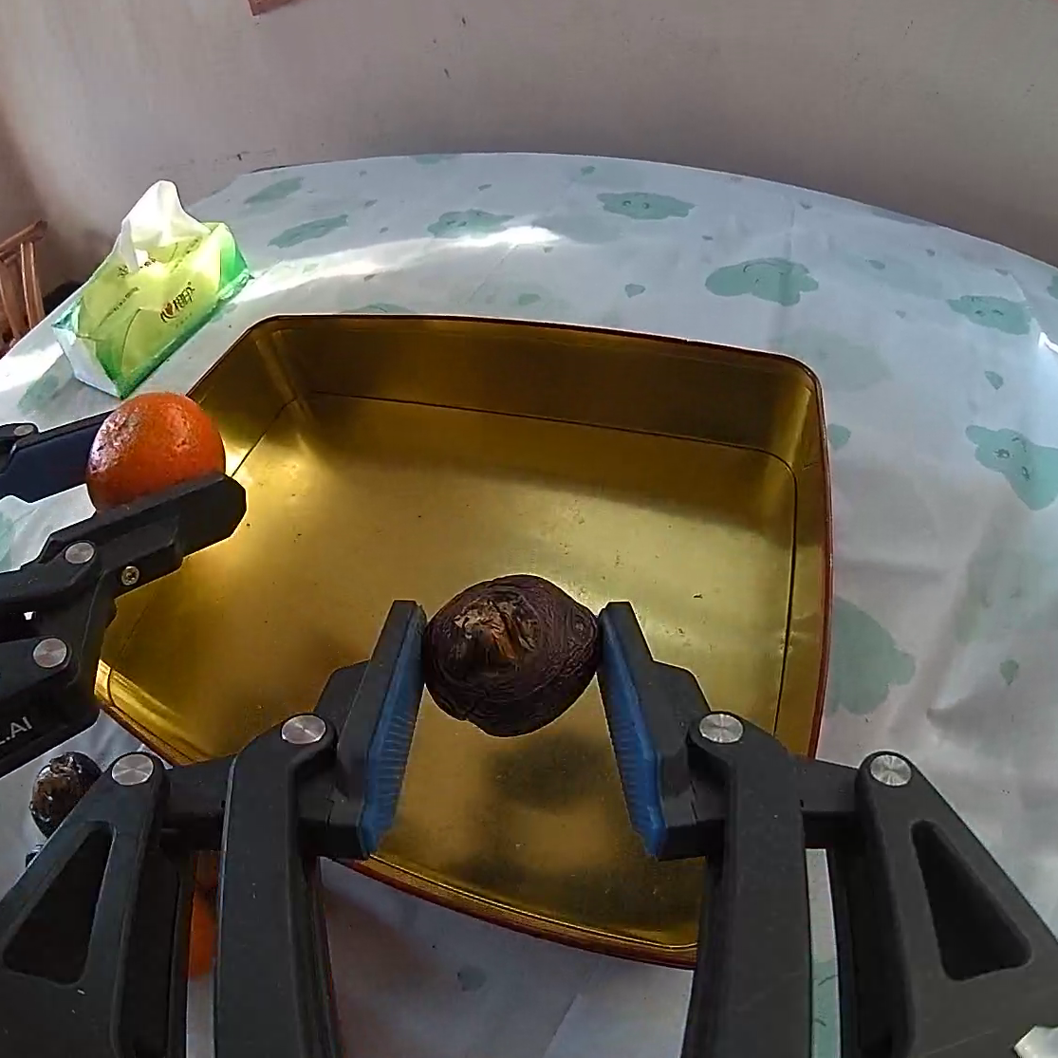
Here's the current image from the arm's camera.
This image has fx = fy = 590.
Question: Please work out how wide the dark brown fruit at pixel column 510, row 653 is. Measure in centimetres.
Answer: Approx. 3.2 centimetres.

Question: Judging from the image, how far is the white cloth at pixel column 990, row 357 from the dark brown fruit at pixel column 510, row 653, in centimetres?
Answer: Approx. 30.1 centimetres.

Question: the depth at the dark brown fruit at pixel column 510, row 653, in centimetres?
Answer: Approx. 10.5 centimetres.

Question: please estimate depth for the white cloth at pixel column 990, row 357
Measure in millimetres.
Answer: Approx. 230 millimetres.

